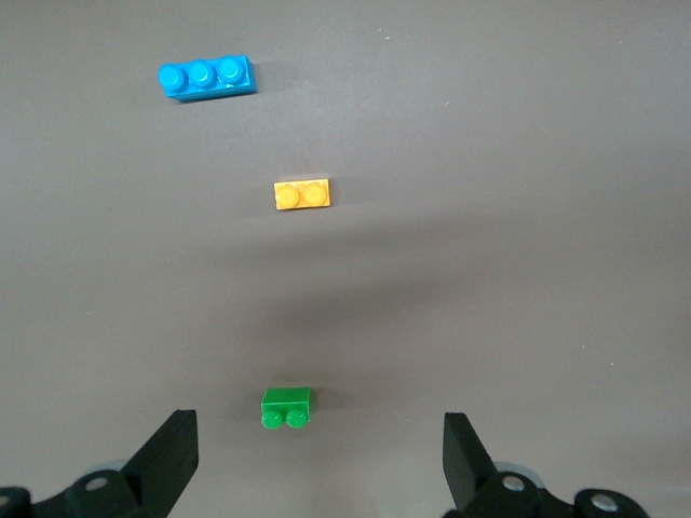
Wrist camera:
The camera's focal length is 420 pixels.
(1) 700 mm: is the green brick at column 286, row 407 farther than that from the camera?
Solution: no
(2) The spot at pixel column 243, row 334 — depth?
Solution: 565 mm
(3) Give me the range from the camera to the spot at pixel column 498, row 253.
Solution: 547 mm
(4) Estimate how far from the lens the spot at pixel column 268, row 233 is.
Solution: 532 mm
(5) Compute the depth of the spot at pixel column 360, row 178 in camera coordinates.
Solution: 518 mm
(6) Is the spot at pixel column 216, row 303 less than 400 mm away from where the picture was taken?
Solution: no
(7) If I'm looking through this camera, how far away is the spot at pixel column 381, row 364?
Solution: 582 mm
